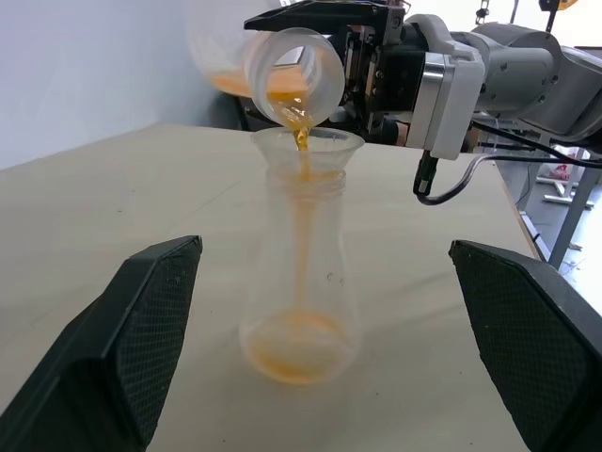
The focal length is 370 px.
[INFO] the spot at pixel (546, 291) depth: 6.7 centimeters
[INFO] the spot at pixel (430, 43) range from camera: 19.5 centimeters
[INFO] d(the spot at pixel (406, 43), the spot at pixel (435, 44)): 1.4 centimeters
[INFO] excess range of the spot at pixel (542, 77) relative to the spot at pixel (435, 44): 3.5 centimeters
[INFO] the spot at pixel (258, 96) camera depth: 18.1 centimeters
